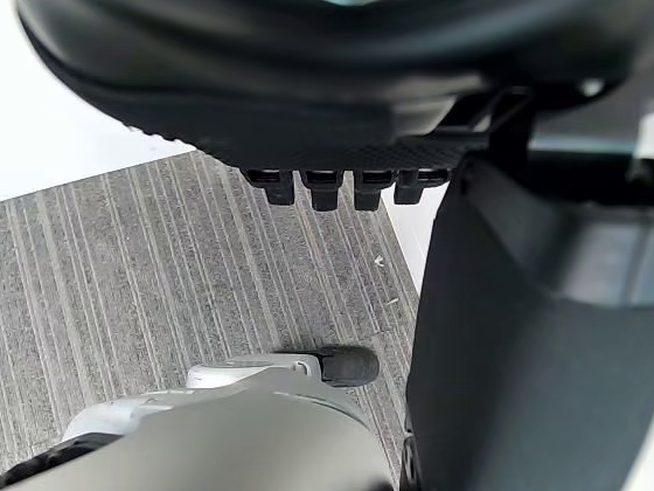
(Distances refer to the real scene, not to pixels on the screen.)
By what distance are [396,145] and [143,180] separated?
719 millimetres

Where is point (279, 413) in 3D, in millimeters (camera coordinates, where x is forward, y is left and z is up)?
(81, 11, -40)

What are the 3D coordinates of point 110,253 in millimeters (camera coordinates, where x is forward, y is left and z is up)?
(647, 391, -15)

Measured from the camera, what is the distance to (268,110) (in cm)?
5.5

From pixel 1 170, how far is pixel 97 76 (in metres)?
0.72

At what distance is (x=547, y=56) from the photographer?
1.71 inches

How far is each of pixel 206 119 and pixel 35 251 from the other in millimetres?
764

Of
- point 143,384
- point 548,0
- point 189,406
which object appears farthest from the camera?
point 143,384

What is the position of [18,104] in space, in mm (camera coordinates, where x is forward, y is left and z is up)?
(473, 401, 182)

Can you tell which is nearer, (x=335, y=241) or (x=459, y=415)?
(x=459, y=415)

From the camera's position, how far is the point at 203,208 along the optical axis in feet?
2.22

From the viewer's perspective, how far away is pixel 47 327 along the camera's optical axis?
0.61m

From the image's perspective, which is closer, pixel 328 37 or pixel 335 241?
pixel 328 37

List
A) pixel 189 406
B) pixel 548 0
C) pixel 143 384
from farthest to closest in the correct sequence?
pixel 143 384 > pixel 189 406 > pixel 548 0

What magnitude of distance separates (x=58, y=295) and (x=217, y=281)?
269 mm

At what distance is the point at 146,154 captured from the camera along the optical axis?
664 mm

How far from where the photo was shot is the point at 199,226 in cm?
66.8

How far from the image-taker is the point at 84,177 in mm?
668

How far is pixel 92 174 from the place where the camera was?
0.67 m

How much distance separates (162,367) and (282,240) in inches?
12.00

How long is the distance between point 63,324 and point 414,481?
2.383 feet

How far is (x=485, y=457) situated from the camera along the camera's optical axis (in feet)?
0.17

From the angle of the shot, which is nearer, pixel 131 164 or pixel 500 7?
pixel 500 7
